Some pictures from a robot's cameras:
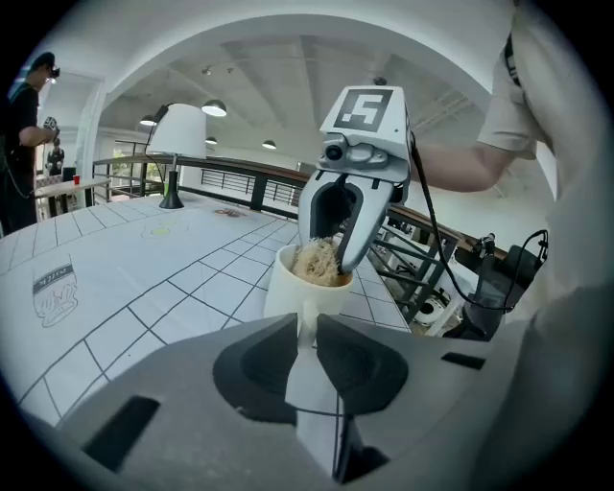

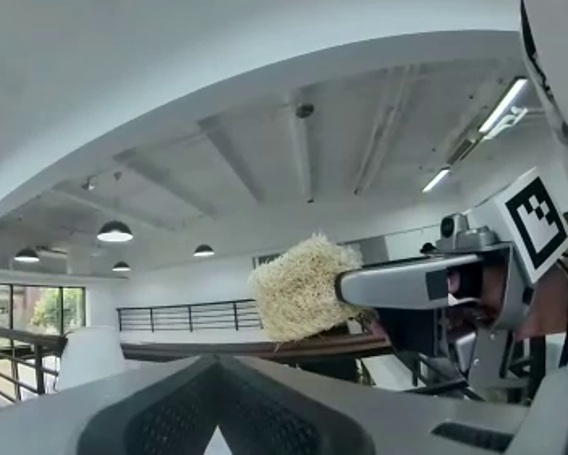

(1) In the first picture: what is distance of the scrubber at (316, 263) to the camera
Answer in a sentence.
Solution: The distance between the lens and the scrubber at (316, 263) is 5.1 inches.
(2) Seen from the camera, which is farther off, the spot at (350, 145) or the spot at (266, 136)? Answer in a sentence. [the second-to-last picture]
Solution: Looking at the spot at (350, 145) and the spot at (266, 136), the one further back is the spot at (266, 136).
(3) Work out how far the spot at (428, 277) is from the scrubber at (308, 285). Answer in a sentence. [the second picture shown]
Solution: The Euclidean distance from the spot at (428, 277) to the scrubber at (308, 285) measures 3.3 inches.
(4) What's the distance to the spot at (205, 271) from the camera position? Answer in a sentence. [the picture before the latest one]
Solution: The camera is separated from the spot at (205, 271) by 8.3 inches.
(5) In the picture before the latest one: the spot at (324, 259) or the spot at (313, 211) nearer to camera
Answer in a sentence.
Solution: The nearer to the camera, of the spot at (324, 259) and the spot at (313, 211), is the spot at (324, 259).
